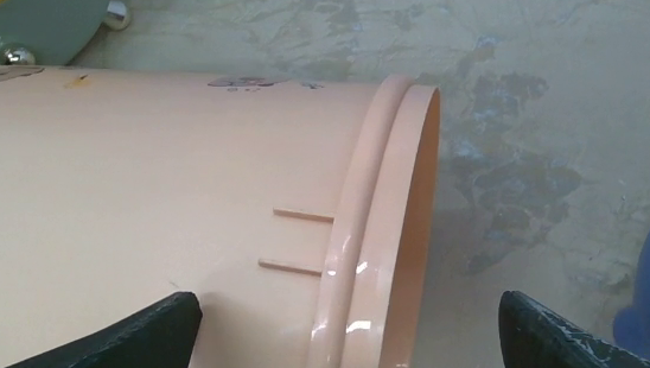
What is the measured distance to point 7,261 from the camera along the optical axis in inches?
6.39

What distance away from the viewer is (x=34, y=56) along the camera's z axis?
0.419 meters

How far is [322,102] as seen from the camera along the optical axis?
184 millimetres

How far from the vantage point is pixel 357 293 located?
0.459ft

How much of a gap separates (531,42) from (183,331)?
391 millimetres

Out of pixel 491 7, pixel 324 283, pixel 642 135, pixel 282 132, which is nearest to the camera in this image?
pixel 324 283

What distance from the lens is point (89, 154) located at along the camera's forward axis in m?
0.175

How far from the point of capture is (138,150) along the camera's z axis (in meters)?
0.173

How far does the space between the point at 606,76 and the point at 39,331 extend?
16.65 inches

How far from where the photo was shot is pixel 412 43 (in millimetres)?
438

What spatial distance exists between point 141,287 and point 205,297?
1.9 centimetres

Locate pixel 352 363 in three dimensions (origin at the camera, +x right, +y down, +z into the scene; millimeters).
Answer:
(8, 49, 136)

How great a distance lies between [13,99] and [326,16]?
0.304 meters

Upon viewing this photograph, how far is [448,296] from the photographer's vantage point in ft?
1.196

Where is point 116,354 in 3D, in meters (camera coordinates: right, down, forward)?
(-0.040, 0.033, 0.102)

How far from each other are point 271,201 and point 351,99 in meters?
0.052

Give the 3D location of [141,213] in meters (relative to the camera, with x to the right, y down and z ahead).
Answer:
(-0.055, 0.009, 0.161)

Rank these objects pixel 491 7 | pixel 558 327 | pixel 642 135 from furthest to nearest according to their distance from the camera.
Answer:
pixel 491 7
pixel 642 135
pixel 558 327

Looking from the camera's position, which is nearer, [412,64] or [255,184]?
[255,184]

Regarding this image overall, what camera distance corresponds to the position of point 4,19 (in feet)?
1.253

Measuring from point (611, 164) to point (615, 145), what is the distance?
17mm

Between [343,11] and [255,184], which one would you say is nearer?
[255,184]

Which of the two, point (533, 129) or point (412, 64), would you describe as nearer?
point (533, 129)
